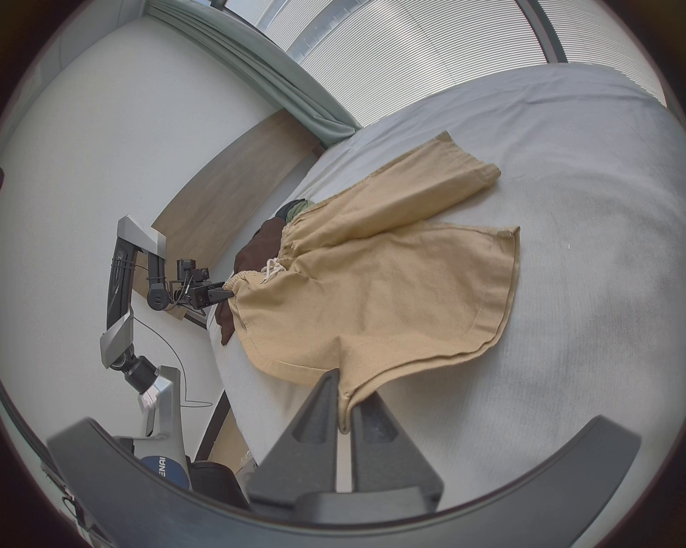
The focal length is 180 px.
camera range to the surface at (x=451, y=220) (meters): 0.198
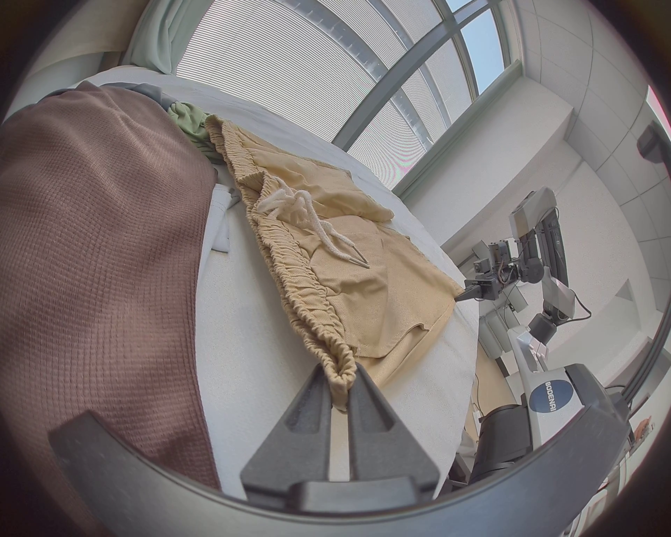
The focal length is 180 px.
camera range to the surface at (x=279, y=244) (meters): 0.122
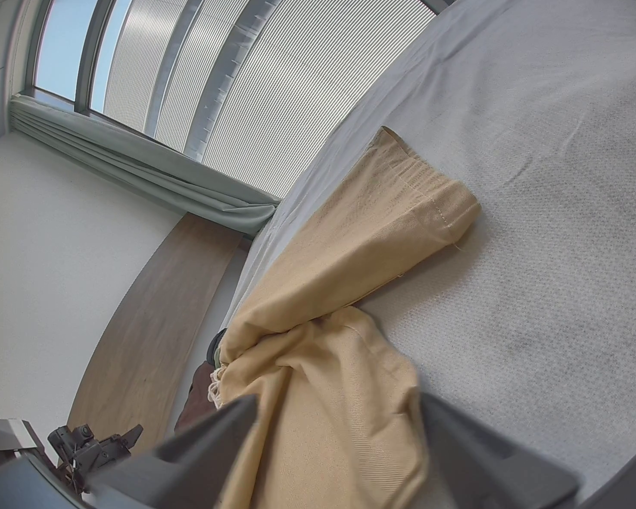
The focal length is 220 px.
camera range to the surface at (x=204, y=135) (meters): 1.112
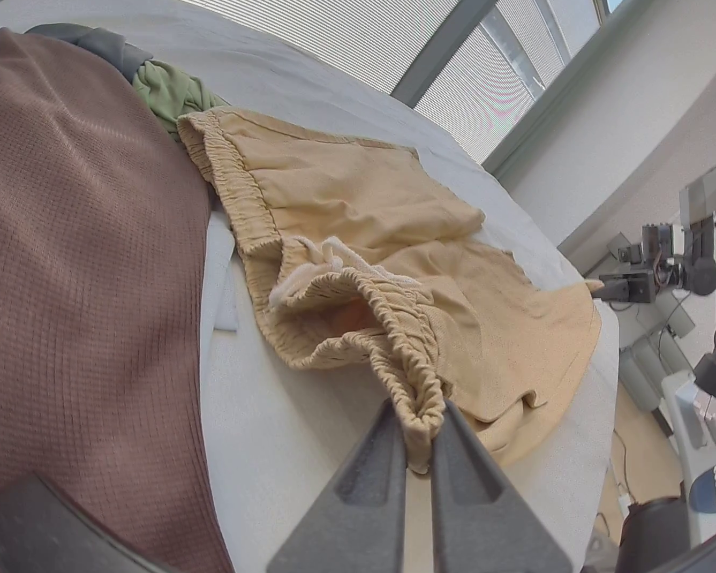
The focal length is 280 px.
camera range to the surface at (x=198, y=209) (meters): 0.162
